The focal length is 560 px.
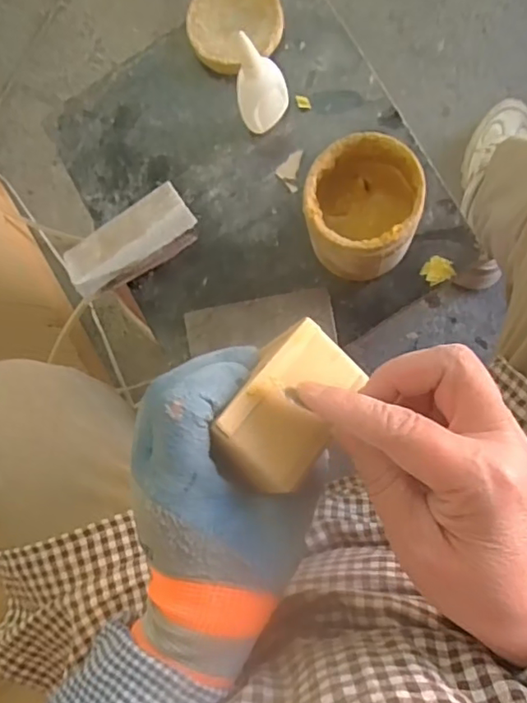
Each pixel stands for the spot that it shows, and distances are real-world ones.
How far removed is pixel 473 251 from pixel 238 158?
8.44 inches

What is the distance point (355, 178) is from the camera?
41.5 cm

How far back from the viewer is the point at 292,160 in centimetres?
48.8

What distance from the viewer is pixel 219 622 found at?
0.846 feet

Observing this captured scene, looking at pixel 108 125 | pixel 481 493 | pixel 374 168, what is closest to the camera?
pixel 481 493

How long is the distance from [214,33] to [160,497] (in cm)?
42.2

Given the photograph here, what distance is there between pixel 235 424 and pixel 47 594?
0.874ft

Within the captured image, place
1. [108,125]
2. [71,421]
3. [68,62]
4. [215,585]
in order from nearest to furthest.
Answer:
[215,585] → [71,421] → [108,125] → [68,62]

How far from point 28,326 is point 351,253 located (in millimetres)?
534

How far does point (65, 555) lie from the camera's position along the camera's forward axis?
41.8 centimetres

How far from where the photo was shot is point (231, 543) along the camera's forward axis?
0.256 m

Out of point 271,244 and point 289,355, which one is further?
point 271,244

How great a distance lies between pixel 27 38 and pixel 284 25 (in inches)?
26.72

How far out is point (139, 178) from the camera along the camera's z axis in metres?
0.514

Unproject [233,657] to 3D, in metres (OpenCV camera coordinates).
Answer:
(-0.015, 0.147, 0.267)

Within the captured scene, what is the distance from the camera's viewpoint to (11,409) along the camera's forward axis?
0.437 m

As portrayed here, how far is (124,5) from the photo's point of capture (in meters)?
0.949

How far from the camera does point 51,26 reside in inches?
37.96

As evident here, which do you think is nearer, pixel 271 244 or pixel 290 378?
pixel 290 378

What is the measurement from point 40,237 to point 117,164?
0.497 metres

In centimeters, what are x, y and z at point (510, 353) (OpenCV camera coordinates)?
(18.6, 0.1, 42.5)

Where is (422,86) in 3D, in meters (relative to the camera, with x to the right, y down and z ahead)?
(0.238, -0.396, 0.852)

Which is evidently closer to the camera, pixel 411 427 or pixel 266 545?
pixel 411 427
